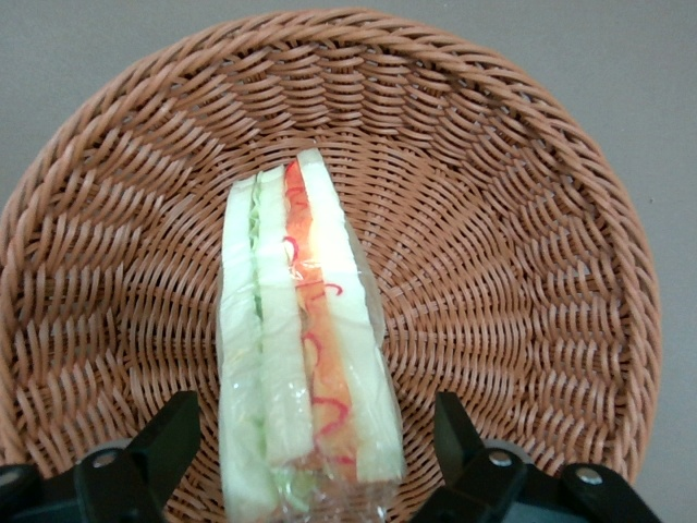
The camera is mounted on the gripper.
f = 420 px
What distance along the pointing axis separates the jaws from the basket at 523,218, in centimeters? Just the number.
6.4
need to line up on the sandwich at 300,327, how much each way
Measure in centimeters.
0.4 left, 3.8 up
i need the depth for the sandwich at 300,327
Measure in centimeters. Just the number.
13.3
